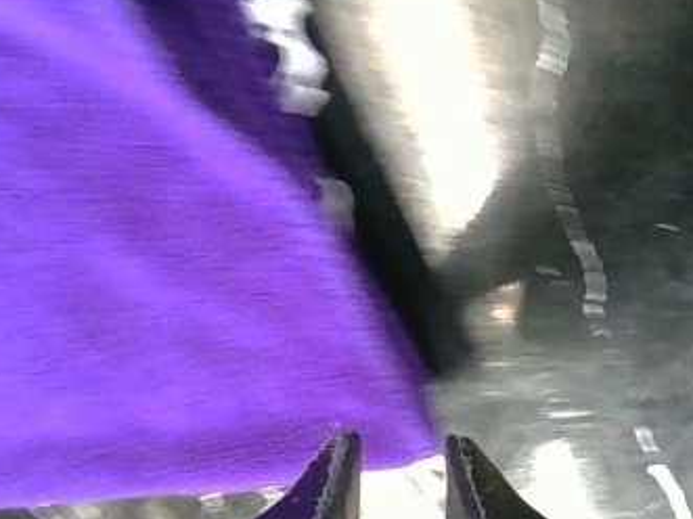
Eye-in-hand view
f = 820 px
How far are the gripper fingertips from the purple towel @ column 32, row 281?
99 millimetres
